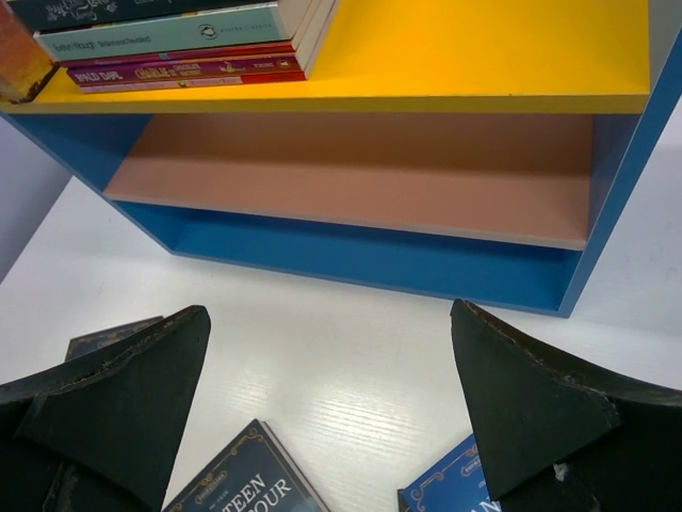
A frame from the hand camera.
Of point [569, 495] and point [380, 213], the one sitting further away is point [380, 213].
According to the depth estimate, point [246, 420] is 446mm from the camera.
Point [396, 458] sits 390mm from the camera.
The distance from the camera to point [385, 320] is 461mm.
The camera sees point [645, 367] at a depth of 371mm.
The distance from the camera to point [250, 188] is 412mm.
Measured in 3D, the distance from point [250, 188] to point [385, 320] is 199mm.
